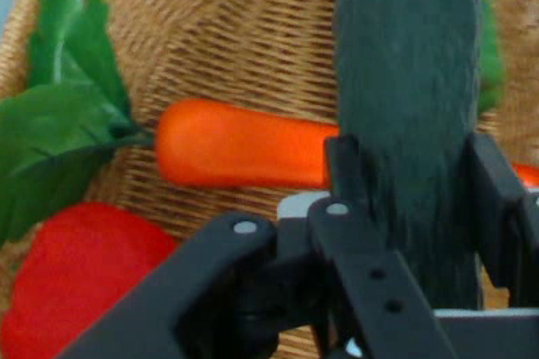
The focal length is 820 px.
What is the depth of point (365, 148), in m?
0.169
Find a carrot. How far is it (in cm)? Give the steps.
Pixel: (212, 144)
Edges: (242, 186), (249, 109)
Size in pixels = √((249 − 242)² + (186 − 109)²) = 77 px
Actual size ≈ 3.6 cm
Depth = focal length × actual size ÷ size in pixels = 820 × 3.6 ÷ 77 = 38.3 cm
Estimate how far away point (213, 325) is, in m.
0.118
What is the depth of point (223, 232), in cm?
13.1
